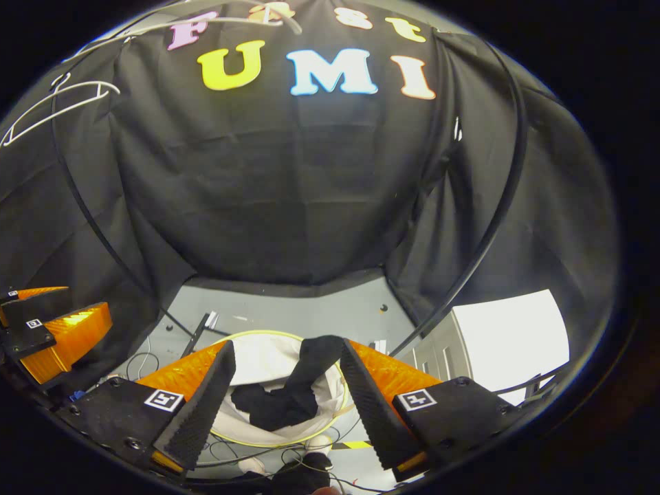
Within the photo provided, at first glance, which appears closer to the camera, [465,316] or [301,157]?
[465,316]

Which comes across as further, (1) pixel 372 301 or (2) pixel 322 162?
(1) pixel 372 301

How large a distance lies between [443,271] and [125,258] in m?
1.429

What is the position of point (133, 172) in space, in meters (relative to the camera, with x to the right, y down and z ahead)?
(-0.835, -0.396, 0.616)

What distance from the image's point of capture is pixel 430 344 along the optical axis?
49.3 cm

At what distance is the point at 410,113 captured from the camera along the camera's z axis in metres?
0.692

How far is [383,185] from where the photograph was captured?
35.85 inches

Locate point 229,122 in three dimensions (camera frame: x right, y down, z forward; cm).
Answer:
(-33.9, -53.3, 62.4)

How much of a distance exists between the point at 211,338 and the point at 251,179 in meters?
0.829

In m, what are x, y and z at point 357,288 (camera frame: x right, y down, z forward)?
(0.154, 0.252, 1.186)

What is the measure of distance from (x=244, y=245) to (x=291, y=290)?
0.376m

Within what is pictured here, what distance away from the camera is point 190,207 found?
808 millimetres

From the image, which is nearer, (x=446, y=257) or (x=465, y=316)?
(x=465, y=316)

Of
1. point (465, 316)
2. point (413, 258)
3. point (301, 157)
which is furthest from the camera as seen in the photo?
point (413, 258)

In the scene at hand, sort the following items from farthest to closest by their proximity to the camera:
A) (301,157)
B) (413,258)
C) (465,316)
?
(413,258)
(301,157)
(465,316)

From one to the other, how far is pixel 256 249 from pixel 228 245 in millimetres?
140

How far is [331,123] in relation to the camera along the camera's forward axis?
70.4cm

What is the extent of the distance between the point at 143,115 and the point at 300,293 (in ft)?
4.114

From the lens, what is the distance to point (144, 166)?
625 mm

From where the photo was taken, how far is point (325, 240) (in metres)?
1.056

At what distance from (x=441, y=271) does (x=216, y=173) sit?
3.538ft

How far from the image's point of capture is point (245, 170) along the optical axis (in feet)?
2.494

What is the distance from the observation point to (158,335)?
771 millimetres
